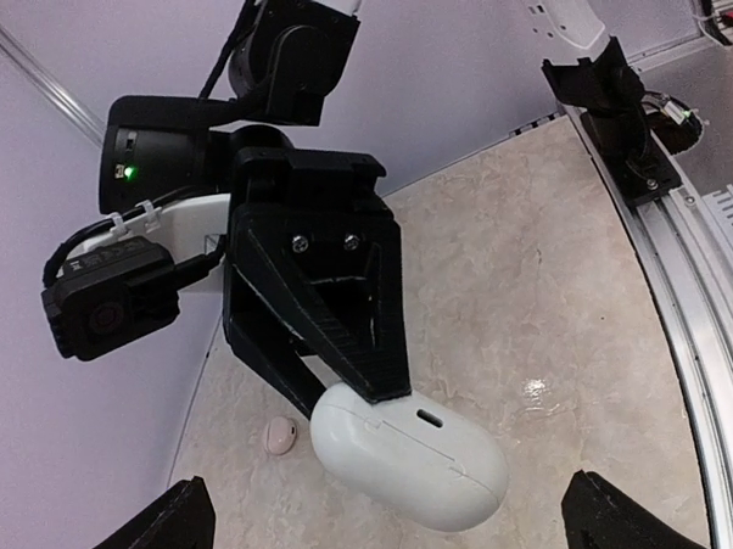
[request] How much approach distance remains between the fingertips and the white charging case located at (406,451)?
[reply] 2.2cm
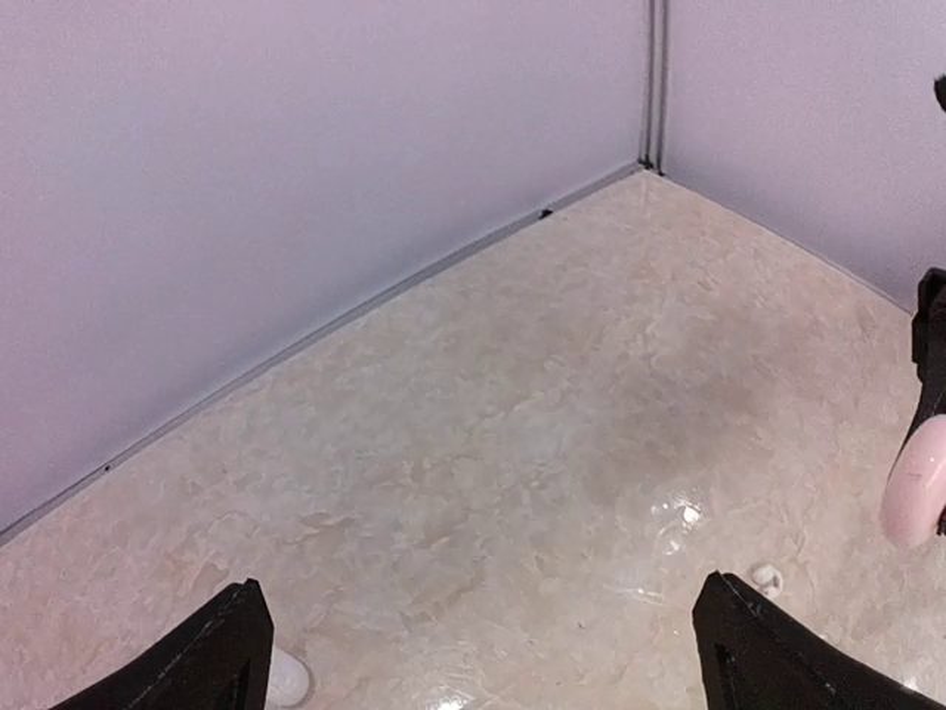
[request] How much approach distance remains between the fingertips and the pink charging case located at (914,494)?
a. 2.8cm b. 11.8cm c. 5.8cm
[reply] a. 2.8cm
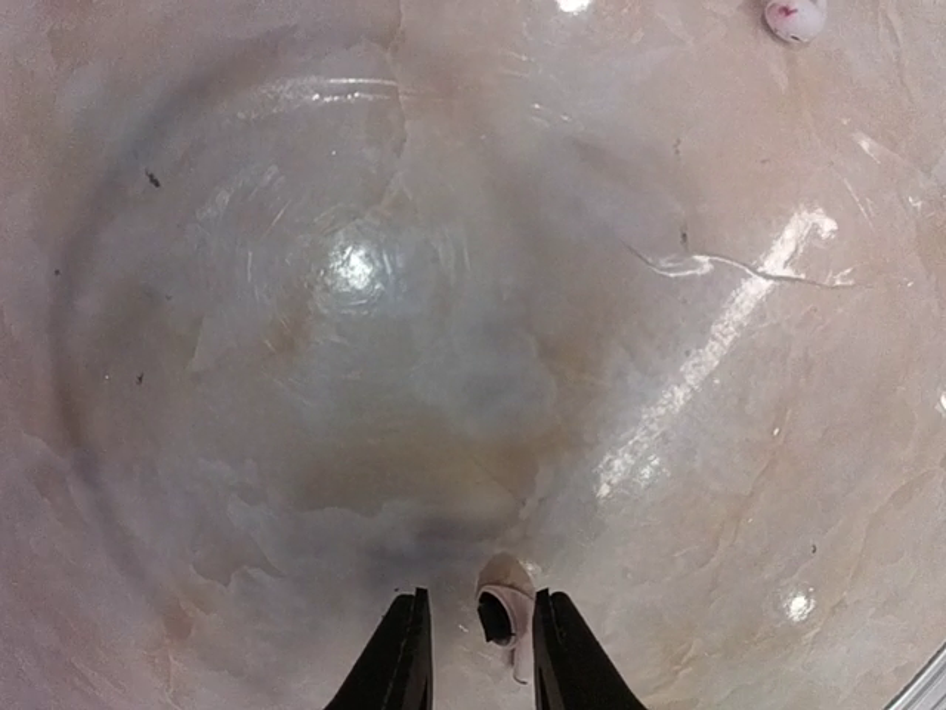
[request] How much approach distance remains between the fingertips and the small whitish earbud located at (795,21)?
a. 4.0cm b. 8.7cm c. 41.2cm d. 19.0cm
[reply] a. 4.0cm
